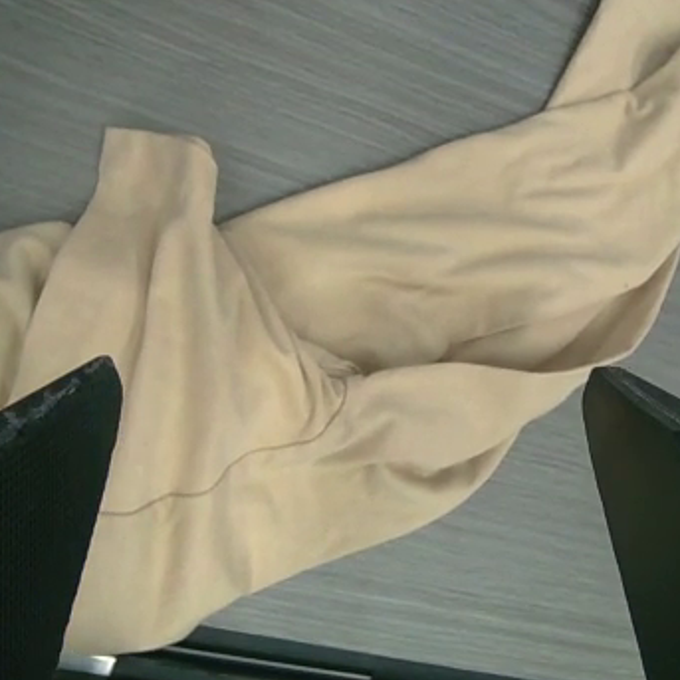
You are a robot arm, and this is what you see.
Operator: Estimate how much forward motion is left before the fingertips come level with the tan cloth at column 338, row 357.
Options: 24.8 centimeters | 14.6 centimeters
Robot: 14.6 centimeters
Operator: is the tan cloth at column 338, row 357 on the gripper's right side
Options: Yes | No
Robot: No
